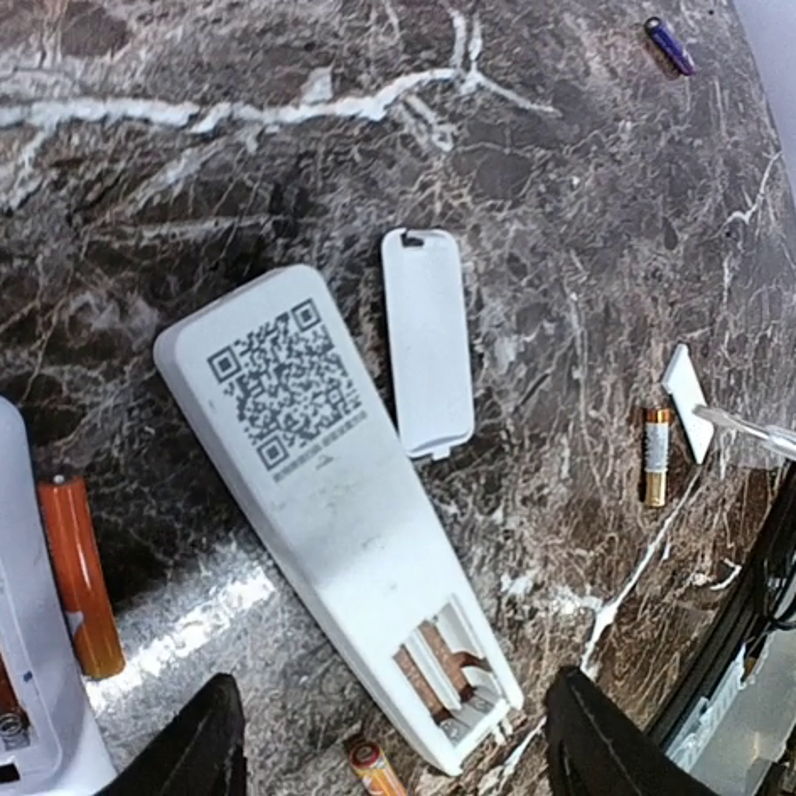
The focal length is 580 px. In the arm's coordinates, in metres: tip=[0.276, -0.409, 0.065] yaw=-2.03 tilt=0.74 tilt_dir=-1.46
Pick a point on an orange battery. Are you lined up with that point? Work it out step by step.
Orange battery: pixel (63, 496)
Spot straight below the gripper: (268, 609)
Gap right in the picture ~ -0.045 m
Gap up in the picture ~ 0.036 m
Picture right, in the arm's axes = (cos(yaw), sin(yaw)) = (cos(-2.03), sin(-2.03)) = (-0.443, -0.896)
Picture up, in the arm's axes = (-sin(yaw), cos(yaw)) = (0.896, -0.443)
Move = gap right * picture right + gap up * picture up = -0.045 * (-0.443, -0.896) + 0.036 * (0.896, -0.443) = (0.052, 0.024) m
Goal = tip + move = (0.276, -0.409) + (0.052, 0.024) = (0.328, -0.385) m
Length of the move = sqrt(0.052**2 + 0.024**2) = 0.057 m
Lined up (within 0.02 m)? 0.057 >= 0.02, so no
